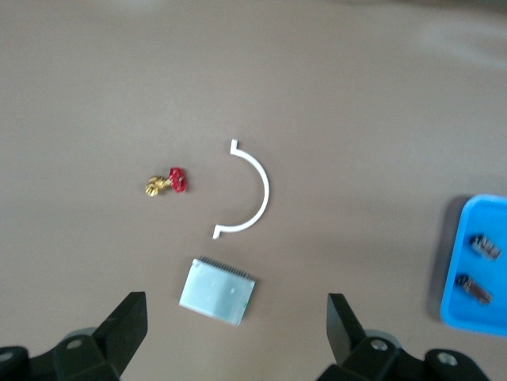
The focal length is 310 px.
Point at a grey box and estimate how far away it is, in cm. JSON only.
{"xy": [216, 291], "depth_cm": 61.2}
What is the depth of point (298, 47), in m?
0.593
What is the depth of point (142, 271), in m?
0.657
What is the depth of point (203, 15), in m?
0.598
